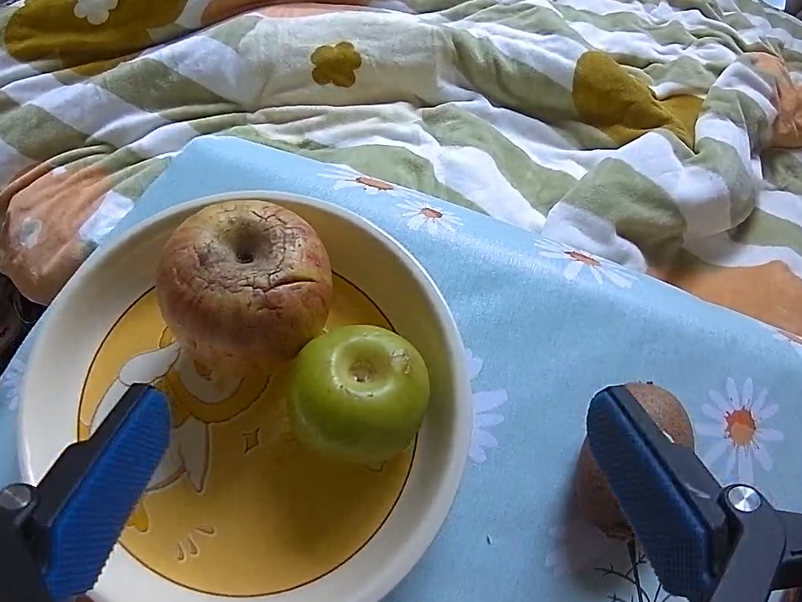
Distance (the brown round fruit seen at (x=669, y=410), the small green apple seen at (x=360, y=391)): 11.9 centimetres.
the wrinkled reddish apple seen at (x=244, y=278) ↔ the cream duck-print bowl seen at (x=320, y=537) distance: 10.4 centimetres.
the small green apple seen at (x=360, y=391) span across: 4.8 centimetres.
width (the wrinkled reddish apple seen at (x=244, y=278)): 6.7 centimetres.
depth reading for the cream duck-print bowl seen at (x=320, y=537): 16.9 centimetres.
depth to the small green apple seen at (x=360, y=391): 15.8 centimetres.
